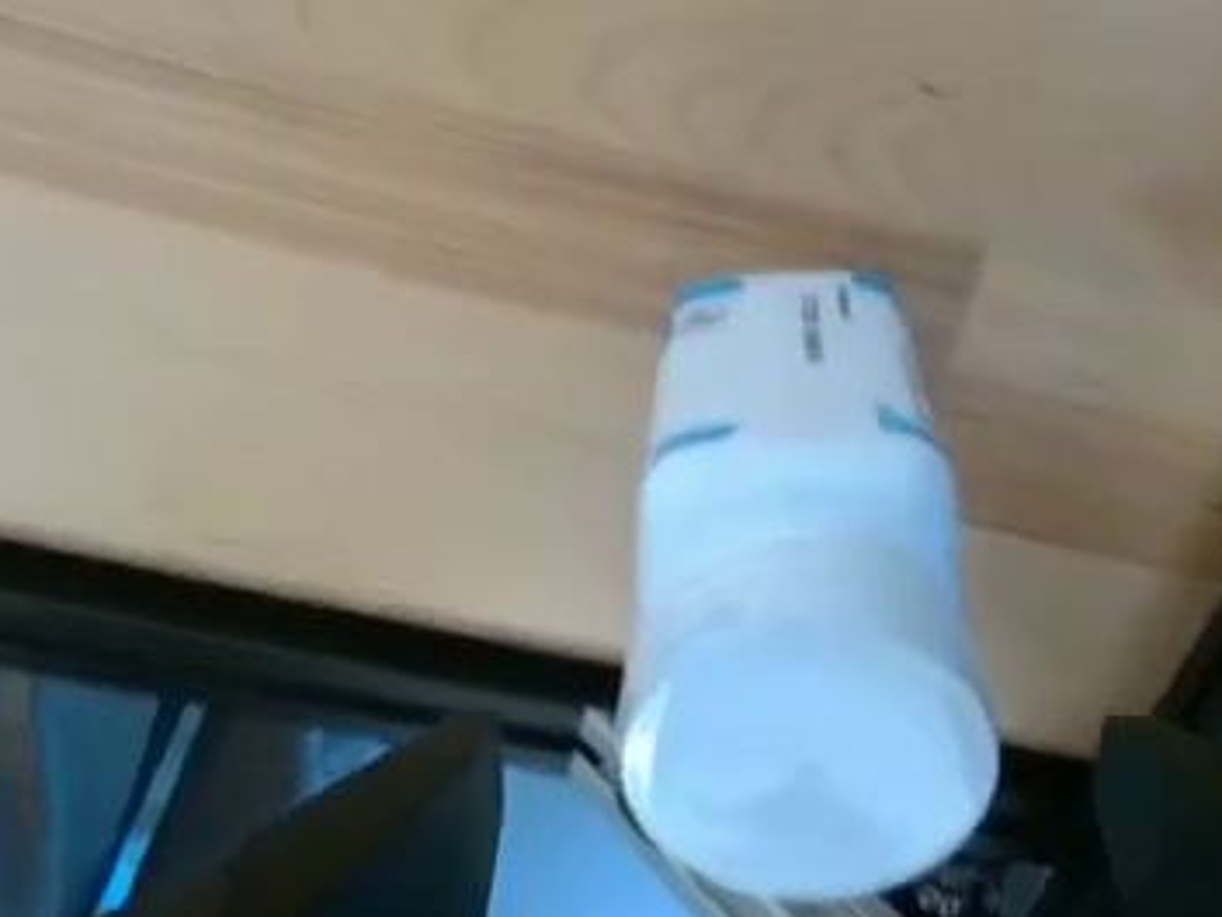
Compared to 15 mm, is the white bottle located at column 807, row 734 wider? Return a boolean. true
